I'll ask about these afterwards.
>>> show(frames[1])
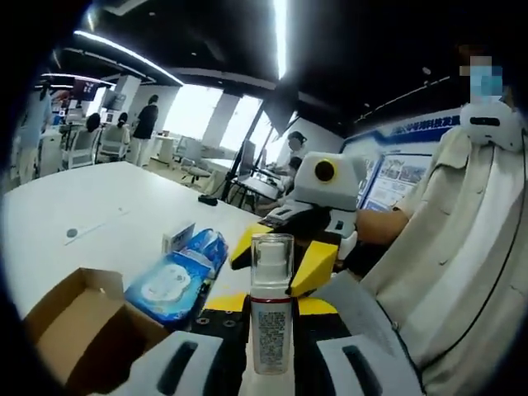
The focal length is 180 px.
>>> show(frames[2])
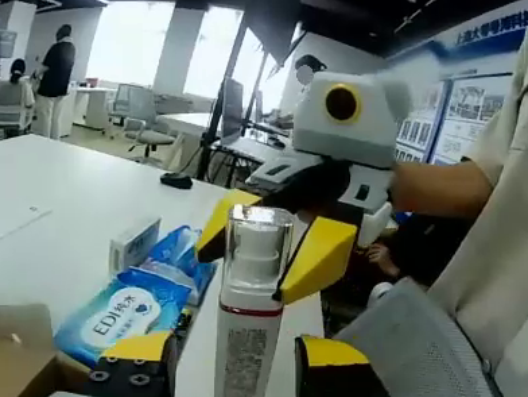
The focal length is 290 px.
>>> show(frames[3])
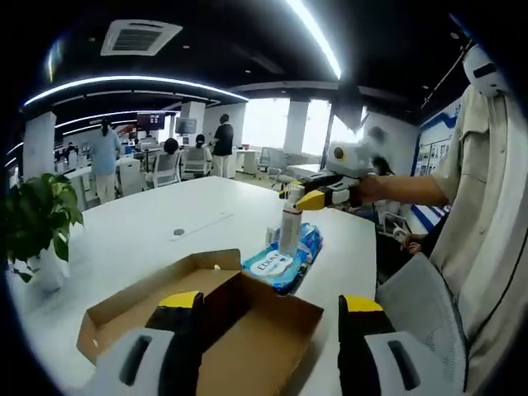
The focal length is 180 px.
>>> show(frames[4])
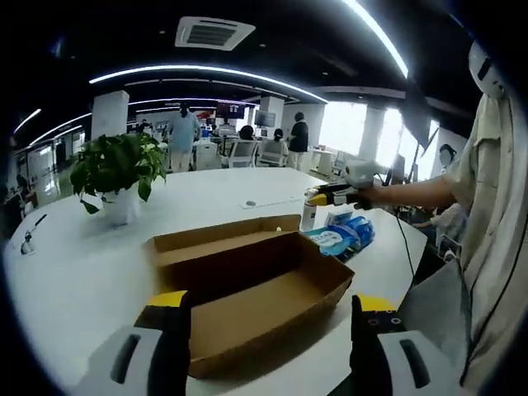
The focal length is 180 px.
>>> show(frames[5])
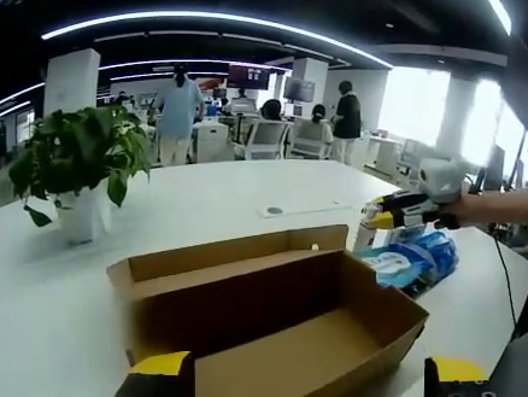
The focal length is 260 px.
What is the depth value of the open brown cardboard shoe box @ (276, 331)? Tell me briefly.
Close to 298 mm.
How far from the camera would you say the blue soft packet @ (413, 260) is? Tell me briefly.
Maybe 398 mm.
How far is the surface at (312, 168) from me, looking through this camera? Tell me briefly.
Looks like 1166 mm.
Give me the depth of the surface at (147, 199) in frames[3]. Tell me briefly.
Maybe 754 mm.
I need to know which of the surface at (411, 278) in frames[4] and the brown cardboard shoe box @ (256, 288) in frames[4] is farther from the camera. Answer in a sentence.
The surface at (411, 278) in frames[4] is further away.
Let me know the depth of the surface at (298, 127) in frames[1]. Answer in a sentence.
It's roughly 3891 mm from the lens.
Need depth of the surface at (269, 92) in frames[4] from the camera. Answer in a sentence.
It's 4686 mm away.
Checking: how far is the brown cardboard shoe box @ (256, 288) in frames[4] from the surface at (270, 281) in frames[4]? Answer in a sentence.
I'd say 36 mm.
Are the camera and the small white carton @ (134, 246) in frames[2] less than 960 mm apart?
yes
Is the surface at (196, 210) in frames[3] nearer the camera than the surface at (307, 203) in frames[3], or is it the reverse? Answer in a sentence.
The surface at (307, 203) in frames[3] sits closer.
